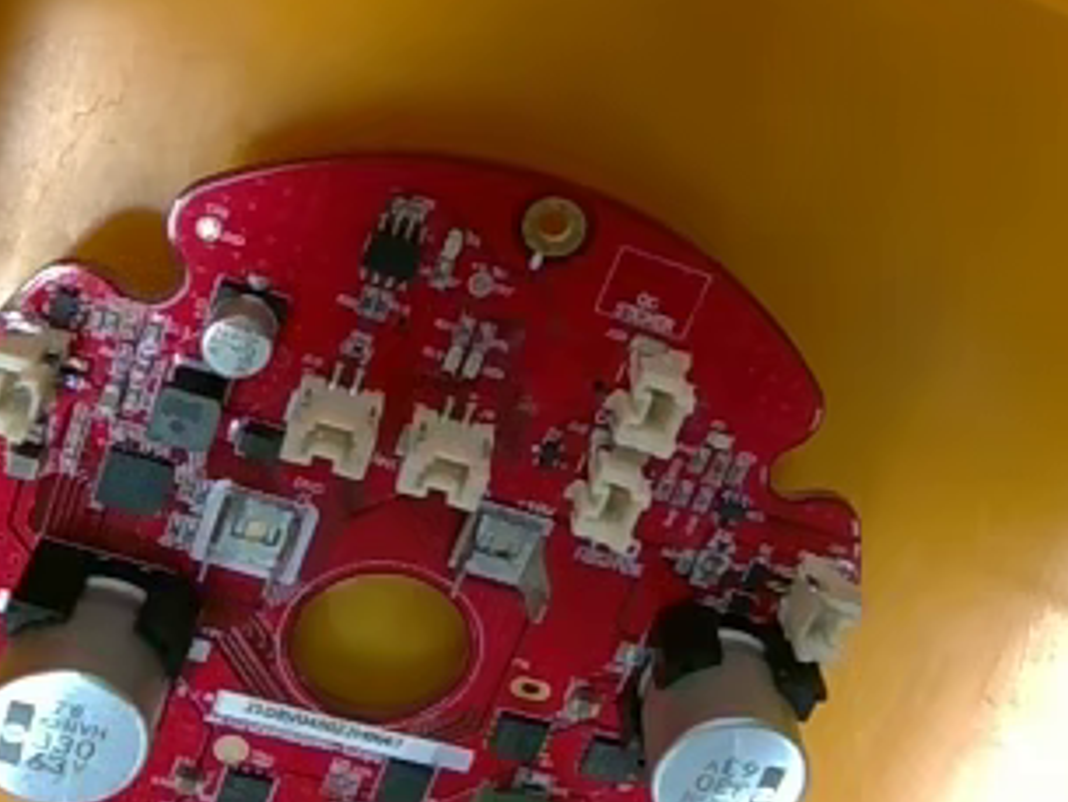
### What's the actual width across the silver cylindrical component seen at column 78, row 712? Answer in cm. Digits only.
1.5

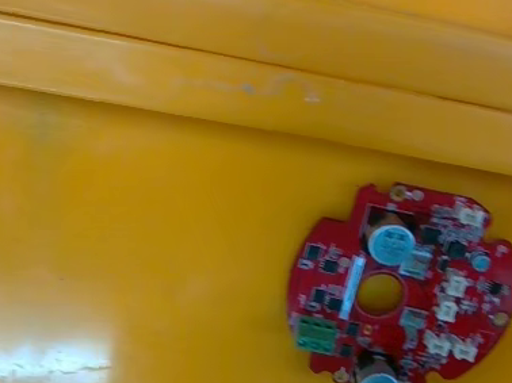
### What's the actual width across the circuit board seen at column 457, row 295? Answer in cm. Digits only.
8.1

